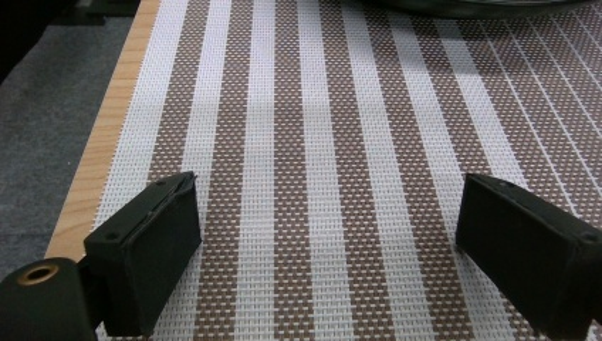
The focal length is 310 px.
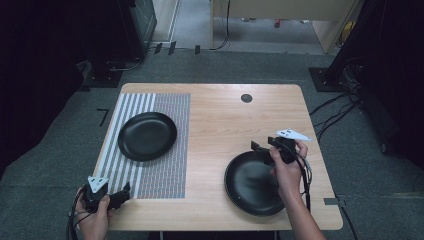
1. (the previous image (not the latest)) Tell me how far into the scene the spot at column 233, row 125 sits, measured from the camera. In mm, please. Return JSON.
{"value_mm": 122}
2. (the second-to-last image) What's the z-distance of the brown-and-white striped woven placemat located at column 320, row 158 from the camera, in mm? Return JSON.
{"value_mm": 115}
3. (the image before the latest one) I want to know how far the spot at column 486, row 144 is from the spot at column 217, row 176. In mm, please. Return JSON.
{"value_mm": 103}
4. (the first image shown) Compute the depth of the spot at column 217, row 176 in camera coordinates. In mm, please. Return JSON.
{"value_mm": 111}
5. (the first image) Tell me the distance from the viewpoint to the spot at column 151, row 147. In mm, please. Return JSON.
{"value_mm": 117}
